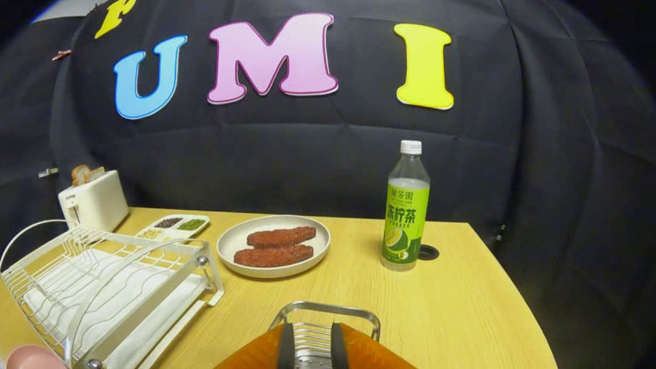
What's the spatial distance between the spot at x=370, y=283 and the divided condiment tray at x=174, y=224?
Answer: 45.2 cm
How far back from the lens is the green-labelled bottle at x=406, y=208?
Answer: 33.7 cm
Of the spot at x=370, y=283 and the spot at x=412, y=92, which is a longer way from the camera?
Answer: the spot at x=412, y=92
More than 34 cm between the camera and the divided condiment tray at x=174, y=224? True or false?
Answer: true
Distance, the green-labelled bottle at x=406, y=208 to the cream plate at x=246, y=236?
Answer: 30.0 cm
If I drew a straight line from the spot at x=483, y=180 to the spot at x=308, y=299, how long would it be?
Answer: 61.0 cm
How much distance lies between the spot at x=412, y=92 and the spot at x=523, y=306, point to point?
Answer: 57.2 cm
